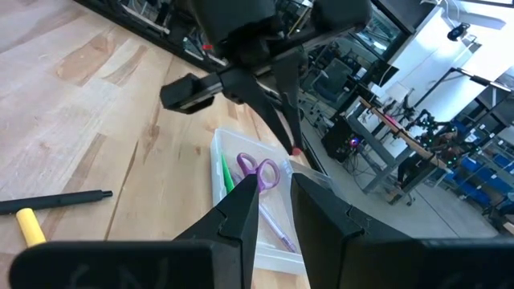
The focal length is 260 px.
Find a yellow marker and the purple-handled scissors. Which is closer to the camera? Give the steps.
Yellow marker: pixel (27, 221), depth ≈ 18.6 cm
Purple-handled scissors: pixel (267, 185), depth ≈ 38.6 cm
Comparison: 18.6 < 38.6
Closer: yellow marker
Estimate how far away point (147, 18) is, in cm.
65.6
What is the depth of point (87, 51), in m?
0.426
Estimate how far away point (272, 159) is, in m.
0.449
